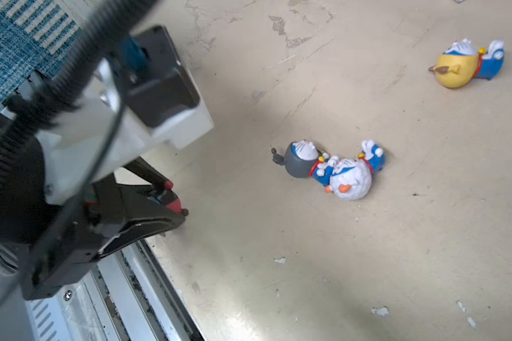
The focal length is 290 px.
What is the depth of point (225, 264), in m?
0.247
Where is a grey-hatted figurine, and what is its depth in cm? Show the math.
Location: (300, 160)
Endpoints: (286, 170), (310, 141)
Size in the image = sqrt((310 - 286)^2 + (170 - 141)^2) = 38 px
True size ≈ 2.9 cm
Depth = focal length * true size / size in the image = 290 * 2.9 / 38 = 22.1 cm
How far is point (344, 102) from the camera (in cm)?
26.5
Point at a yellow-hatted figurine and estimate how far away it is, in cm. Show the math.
Location: (463, 63)
Endpoints: (462, 41), (471, 78)
Size in the image = sqrt((471 - 462)^2 + (78 - 41)^2) = 38 px
True size ≈ 2.6 cm
Depth = focal length * true size / size in the image = 290 * 2.6 / 38 = 19.8 cm
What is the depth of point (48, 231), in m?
0.151
